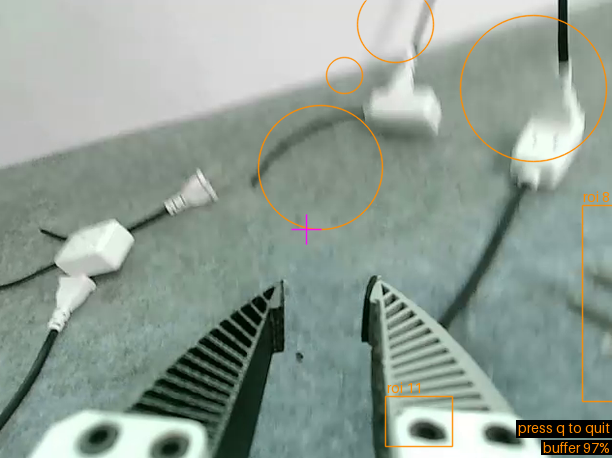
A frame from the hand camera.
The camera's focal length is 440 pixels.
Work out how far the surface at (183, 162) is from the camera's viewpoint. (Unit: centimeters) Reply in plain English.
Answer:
It's roughly 40.1 cm from the lens.
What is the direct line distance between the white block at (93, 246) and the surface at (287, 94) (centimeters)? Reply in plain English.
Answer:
24.7 cm
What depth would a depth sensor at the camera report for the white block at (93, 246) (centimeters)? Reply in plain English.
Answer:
Looks like 29.0 cm.
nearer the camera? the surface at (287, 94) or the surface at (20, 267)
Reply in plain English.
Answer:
the surface at (20, 267)
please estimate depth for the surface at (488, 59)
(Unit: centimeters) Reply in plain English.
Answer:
Somewhere near 40.5 cm.
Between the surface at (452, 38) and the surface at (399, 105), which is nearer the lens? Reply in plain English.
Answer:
The surface at (399, 105) is nearer.
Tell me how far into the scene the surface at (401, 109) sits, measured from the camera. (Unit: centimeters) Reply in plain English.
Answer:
Roughly 34.9 cm.
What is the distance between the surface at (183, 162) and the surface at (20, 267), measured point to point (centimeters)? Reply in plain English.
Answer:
~15.5 cm
